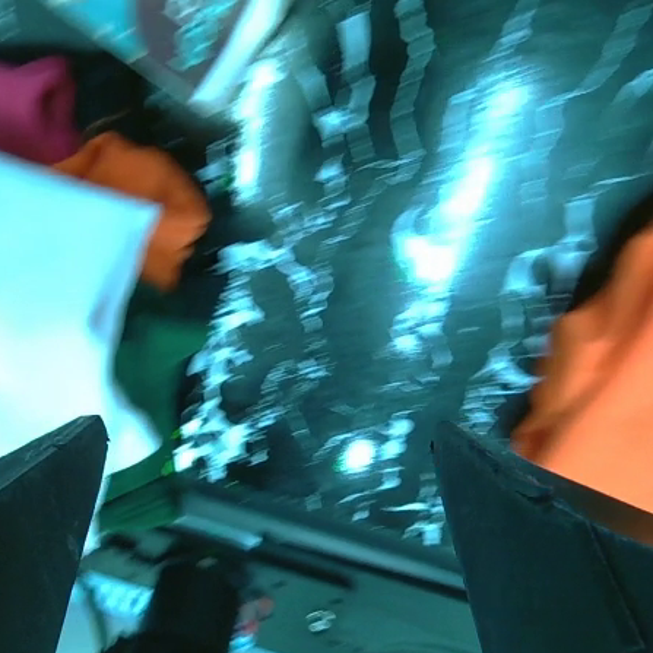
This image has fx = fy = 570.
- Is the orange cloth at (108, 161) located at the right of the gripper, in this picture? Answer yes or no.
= no
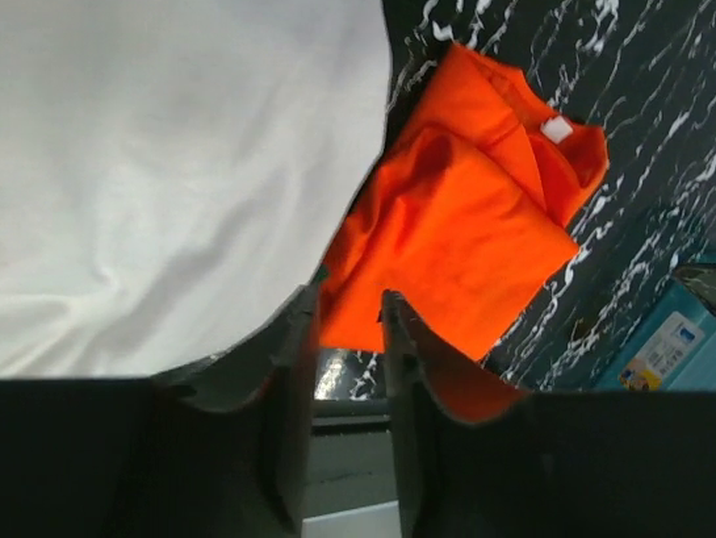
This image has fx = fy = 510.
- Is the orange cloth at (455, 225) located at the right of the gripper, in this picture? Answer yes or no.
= yes
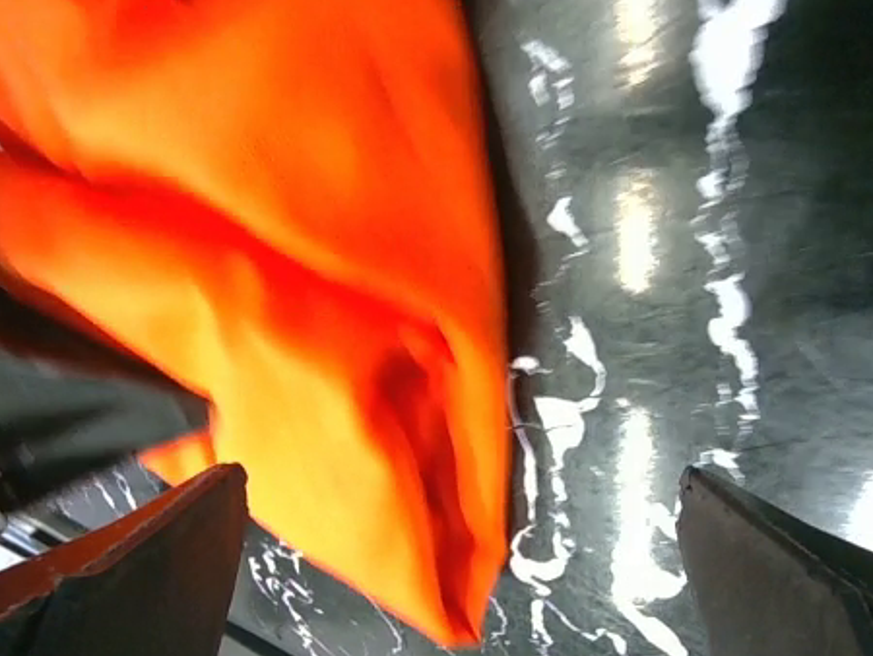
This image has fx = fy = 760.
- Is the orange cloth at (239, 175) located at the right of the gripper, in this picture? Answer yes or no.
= no
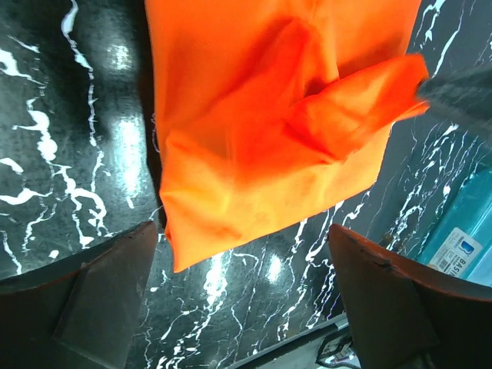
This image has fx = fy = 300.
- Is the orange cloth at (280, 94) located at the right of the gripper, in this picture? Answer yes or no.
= yes
